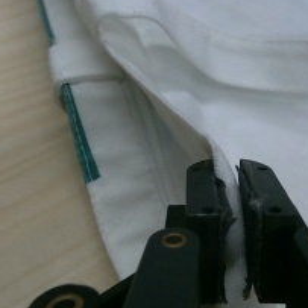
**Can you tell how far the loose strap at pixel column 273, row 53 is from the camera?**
around 6.9 inches

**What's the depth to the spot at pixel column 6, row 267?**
around 4.8 inches

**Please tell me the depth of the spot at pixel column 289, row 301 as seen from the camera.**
around 2.8 inches

